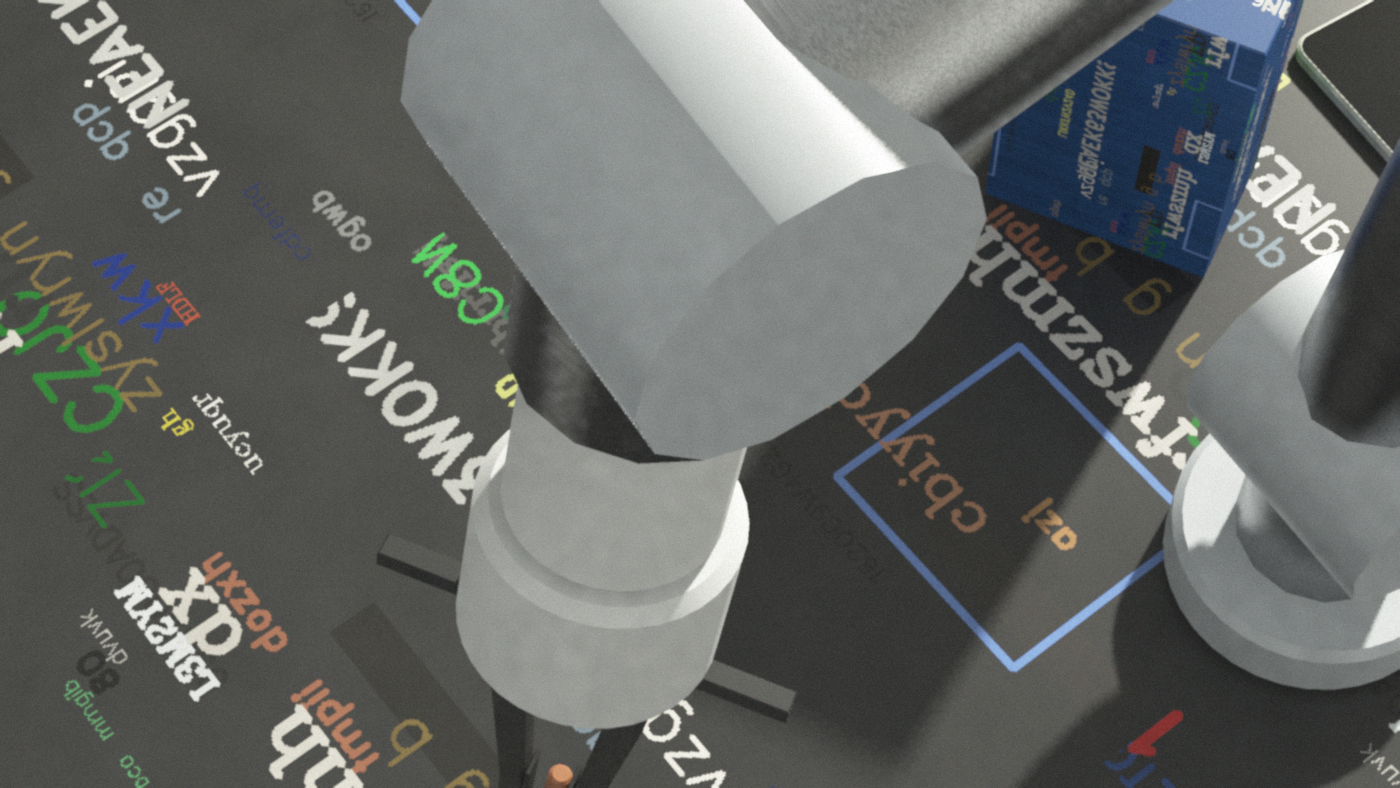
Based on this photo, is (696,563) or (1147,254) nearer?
(696,563)

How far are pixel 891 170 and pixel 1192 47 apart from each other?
56.3cm

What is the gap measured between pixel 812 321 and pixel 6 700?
64.1 cm

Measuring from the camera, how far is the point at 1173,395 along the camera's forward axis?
120.1cm

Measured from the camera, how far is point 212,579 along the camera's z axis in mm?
1163

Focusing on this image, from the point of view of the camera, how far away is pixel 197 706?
1.134 m

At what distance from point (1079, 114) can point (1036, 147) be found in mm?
39

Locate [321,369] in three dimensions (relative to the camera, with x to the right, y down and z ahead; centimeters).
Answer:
(-17.2, -1.1, 121.4)

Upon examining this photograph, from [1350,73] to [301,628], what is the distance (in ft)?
1.833

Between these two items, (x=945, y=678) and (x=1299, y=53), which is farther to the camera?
(x=1299, y=53)

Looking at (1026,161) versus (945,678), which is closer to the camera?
(945,678)

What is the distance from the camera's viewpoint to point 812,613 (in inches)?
45.30

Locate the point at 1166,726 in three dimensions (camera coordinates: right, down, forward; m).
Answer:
(0.196, 0.140, 1.123)

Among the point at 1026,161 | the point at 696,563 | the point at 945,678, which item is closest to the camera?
the point at 696,563

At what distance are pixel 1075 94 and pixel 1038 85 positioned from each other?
563 millimetres

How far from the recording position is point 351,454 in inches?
46.94

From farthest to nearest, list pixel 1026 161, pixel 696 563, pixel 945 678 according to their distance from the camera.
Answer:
1. pixel 1026 161
2. pixel 945 678
3. pixel 696 563

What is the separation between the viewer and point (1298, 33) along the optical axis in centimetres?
129.8

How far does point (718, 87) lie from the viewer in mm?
574

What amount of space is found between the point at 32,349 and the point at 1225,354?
0.541 m

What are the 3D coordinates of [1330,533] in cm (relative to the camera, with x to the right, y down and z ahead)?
(24.0, 5.3, 102.0)

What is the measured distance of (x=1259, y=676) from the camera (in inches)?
44.43

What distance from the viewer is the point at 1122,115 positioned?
115.7 cm
